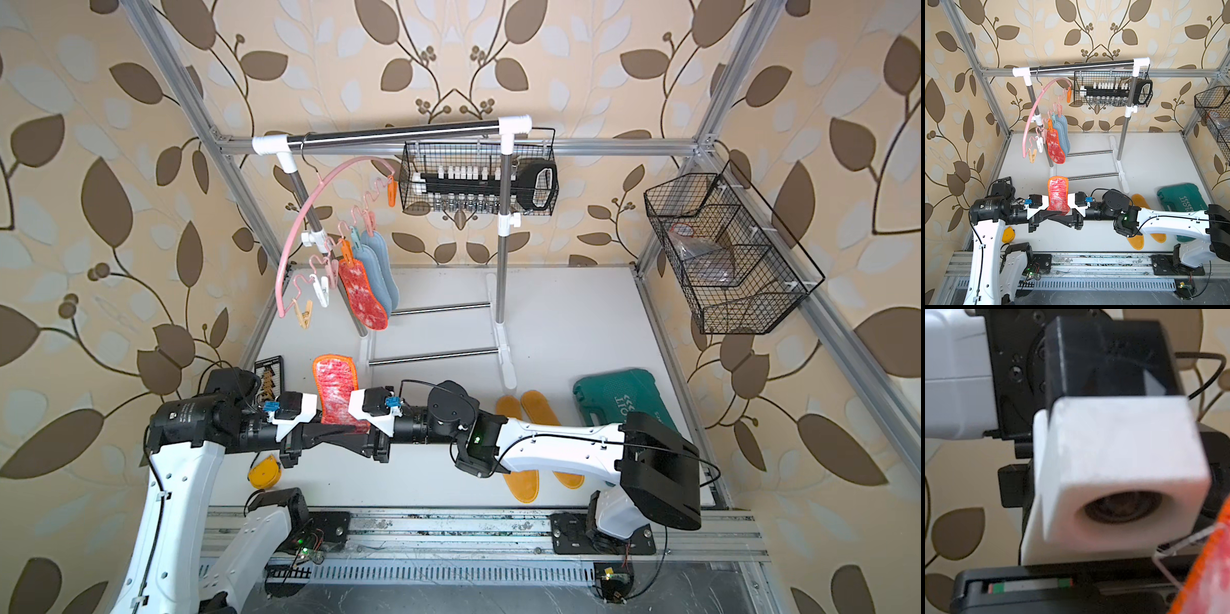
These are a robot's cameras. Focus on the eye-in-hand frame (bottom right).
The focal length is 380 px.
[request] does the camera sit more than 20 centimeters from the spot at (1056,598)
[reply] No.
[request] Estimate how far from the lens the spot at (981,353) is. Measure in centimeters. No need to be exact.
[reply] Approx. 19 centimeters.
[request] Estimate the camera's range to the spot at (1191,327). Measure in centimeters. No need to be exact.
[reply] Approx. 50 centimeters.
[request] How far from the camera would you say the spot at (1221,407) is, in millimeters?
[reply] Approx. 519 millimeters.
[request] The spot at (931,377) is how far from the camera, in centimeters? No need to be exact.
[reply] Approx. 19 centimeters.
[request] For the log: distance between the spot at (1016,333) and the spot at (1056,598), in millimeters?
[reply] Approx. 124 millimeters.
